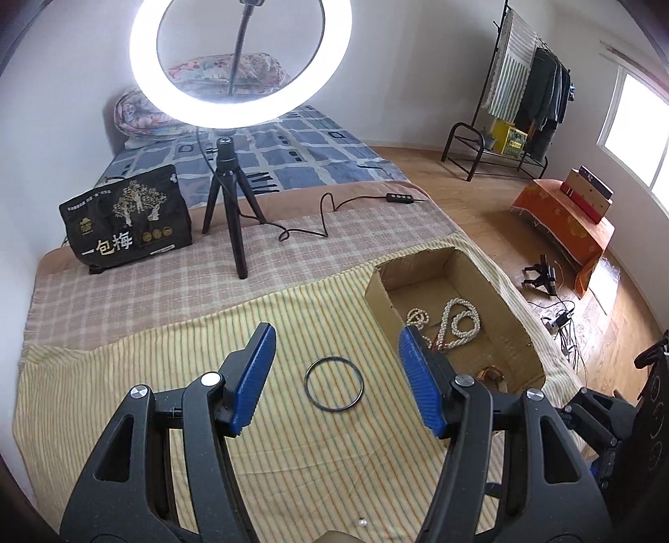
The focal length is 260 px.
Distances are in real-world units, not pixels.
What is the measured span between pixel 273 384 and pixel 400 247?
32.7 cm

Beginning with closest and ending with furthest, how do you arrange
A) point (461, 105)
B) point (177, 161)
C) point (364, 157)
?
1. point (177, 161)
2. point (364, 157)
3. point (461, 105)

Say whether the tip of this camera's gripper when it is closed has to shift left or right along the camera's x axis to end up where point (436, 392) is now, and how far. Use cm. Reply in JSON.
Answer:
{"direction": "right", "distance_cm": 3.2}

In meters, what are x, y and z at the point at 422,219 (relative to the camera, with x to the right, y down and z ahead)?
(0.195, -0.100, 0.549)

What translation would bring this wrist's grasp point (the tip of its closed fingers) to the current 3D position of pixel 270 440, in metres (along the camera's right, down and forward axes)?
(-0.069, 0.153, 0.090)

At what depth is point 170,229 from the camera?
35.8cm

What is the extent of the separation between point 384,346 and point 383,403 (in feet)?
0.26

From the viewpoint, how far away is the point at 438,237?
51.4 cm

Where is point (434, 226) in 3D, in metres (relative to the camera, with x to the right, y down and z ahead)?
(0.217, -0.083, 0.538)

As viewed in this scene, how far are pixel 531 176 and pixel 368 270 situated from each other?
3156 millimetres

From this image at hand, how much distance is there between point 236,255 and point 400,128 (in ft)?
6.04

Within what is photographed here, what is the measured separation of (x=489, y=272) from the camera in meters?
0.46

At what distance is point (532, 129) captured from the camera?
159.1 cm

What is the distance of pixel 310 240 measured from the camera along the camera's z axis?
1.473 ft

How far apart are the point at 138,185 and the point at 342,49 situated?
0.34 m

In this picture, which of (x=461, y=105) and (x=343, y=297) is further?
(x=461, y=105)

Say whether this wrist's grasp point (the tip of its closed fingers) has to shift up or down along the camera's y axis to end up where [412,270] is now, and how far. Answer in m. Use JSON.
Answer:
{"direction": "up", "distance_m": 0.025}

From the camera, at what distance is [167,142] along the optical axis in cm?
76.3

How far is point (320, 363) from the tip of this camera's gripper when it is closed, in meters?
0.19

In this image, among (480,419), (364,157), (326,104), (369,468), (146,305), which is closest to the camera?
(480,419)

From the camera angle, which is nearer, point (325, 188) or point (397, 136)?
point (325, 188)

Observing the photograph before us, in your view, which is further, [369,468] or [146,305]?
[146,305]

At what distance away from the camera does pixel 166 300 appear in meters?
0.32

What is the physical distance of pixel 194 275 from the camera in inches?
14.11

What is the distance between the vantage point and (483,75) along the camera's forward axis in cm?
151.3

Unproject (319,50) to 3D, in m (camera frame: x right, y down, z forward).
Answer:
(-0.019, -0.251, 0.225)

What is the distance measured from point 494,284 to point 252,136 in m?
0.90
